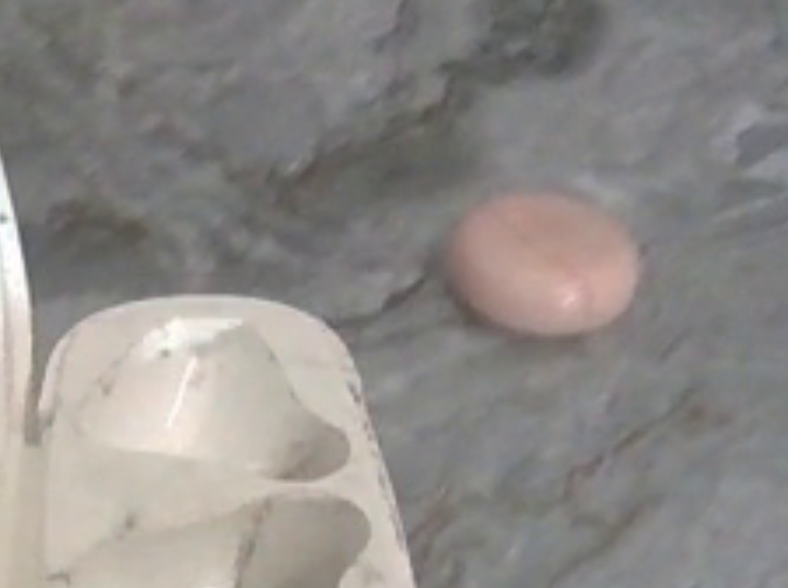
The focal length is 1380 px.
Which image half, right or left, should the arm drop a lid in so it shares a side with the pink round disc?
right
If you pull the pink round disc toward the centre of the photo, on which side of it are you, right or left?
left
